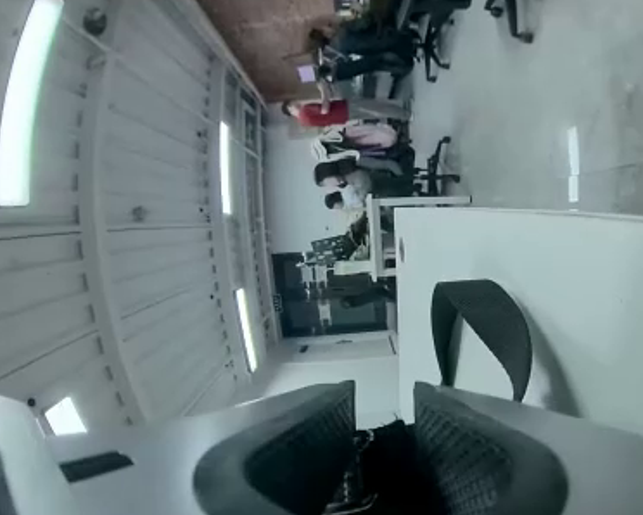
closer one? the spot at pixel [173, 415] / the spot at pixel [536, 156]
The closer one is the spot at pixel [536, 156].
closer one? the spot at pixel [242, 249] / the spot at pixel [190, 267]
The closer one is the spot at pixel [190, 267].
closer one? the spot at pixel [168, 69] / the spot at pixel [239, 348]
The closer one is the spot at pixel [168, 69].
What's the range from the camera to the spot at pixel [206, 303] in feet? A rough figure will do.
About 11 ft from the camera.
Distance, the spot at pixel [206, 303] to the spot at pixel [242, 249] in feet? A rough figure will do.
My estimate is 4 ft.
